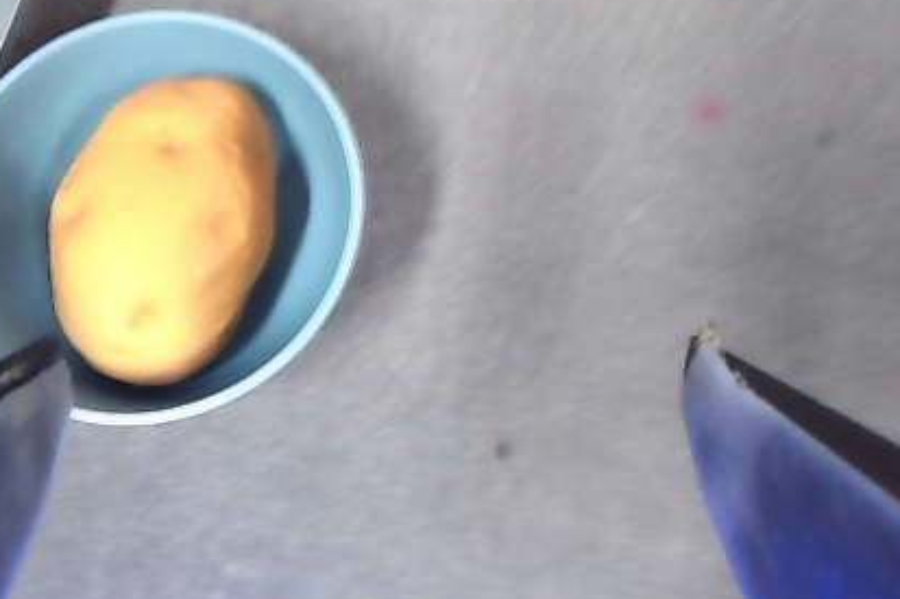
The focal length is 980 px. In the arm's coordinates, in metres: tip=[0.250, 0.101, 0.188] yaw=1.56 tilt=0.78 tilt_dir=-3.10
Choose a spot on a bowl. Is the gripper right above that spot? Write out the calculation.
Bowl: pixel (319, 179)
Spot straight below the gripper: (396, 490)
Offset right in the picture ≈ -0.024 m
Offset up in the picture ≈ 0.090 m
Picture right, in the arm's axes = (cos(yaw), sin(yaw)) = (cos(1.56), sin(1.56)) = (0.011, 1.000)
Picture up, in the arm's axes = (-sin(yaw), cos(yaw)) = (-1.000, 0.011)
Move = offset right × picture right + offset up × picture up = -0.024 × (0.011, 1.000) + 0.090 × (-1.000, 0.011) = (-0.090, -0.023) m
Target = tip + move = (0.250, 0.101) + (-0.090, -0.023) = (0.160, 0.078) m
Distance to move = √((-0.090)² + (-0.023)²) = 0.093 m
Lined up (within 0.02 m)? 0.093 ≥ 0.02, so no
